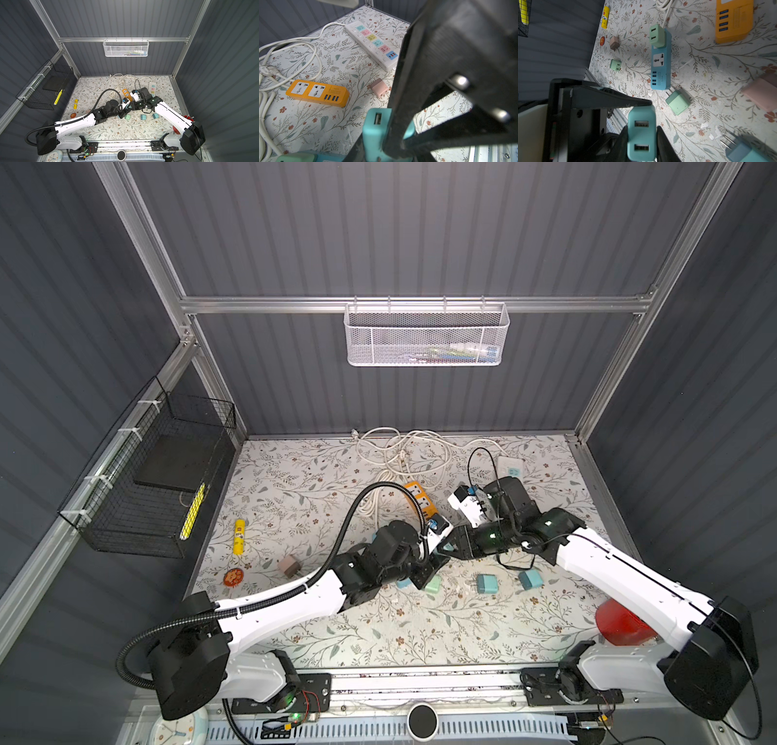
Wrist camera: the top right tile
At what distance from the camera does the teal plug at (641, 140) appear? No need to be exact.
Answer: About 3 inches from the camera.
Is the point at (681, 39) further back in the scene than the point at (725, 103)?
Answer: Yes
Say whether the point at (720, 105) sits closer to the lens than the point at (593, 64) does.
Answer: Yes
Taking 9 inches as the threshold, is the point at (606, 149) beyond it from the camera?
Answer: No
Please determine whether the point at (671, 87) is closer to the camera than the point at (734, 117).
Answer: No
